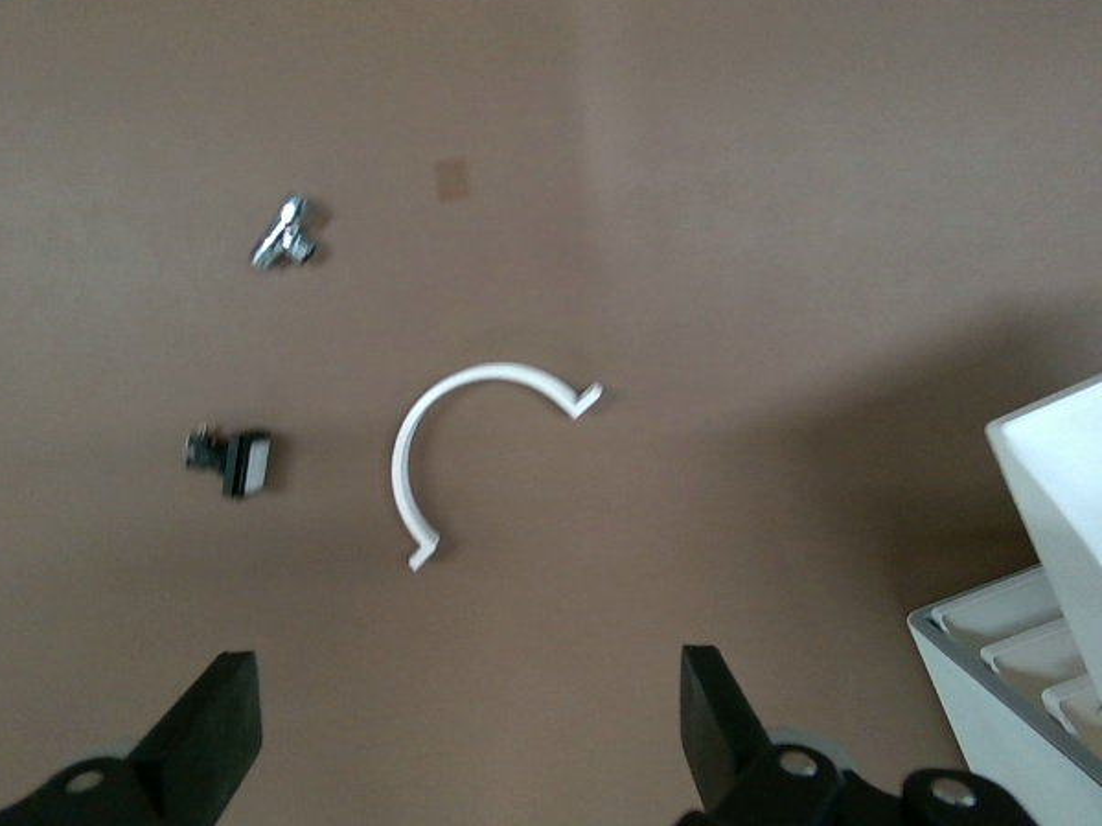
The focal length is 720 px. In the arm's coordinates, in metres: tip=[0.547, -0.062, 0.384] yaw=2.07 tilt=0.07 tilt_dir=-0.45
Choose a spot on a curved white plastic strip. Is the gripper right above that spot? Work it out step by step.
Curved white plastic strip: at (519, 374)
Going straight down, the gripper lands at: (536, 406)
Error right in the picture: about -0.012 m
Error up in the picture: about 0.027 m
Picture right, in the arm's axes = (cos(yaw), sin(yaw)) = (cos(2.07), sin(2.07)) = (-0.479, 0.878)
Picture up, in the arm's axes = (-sin(yaw), cos(yaw)) = (-0.878, -0.479)
Move = error right * picture right + error up * picture up = -0.012 * (-0.479, 0.878) + 0.027 * (-0.878, -0.479) = (-0.018, -0.023) m
Goal = tip + move = (0.547, -0.062) + (-0.018, -0.023) = (0.529, -0.085) m
Length of the move = sqrt((-0.018)^2 + (-0.023)^2) = 0.029 m
Lined up (within 0.02 m)? 0.029 >= 0.02, so no
